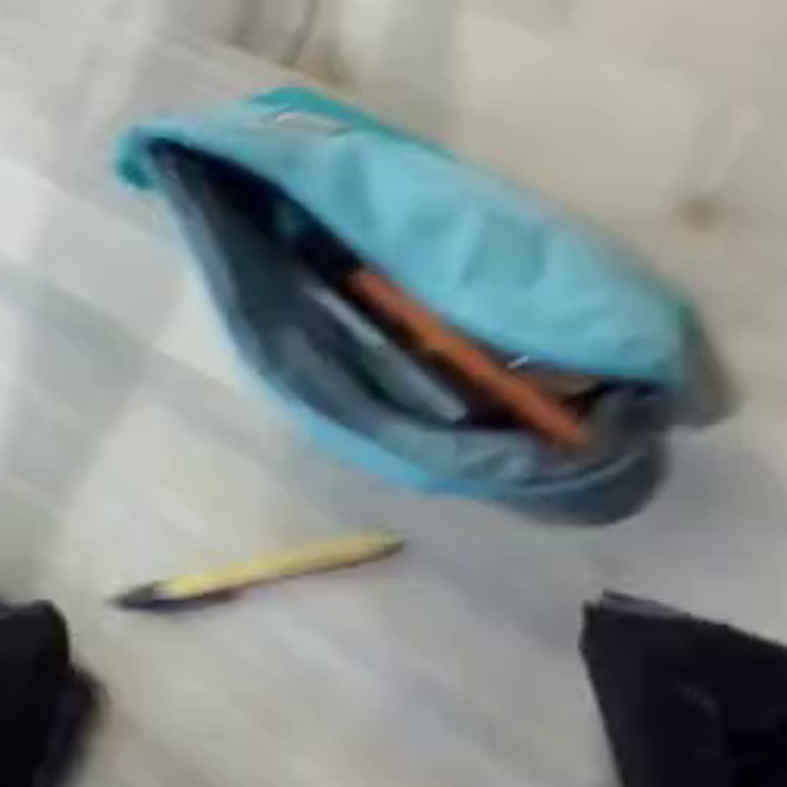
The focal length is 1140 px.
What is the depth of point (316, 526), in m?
0.476
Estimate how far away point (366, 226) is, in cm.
37.4
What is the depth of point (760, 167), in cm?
39.3
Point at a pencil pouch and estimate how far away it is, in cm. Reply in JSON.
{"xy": [307, 198], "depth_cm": 38.0}
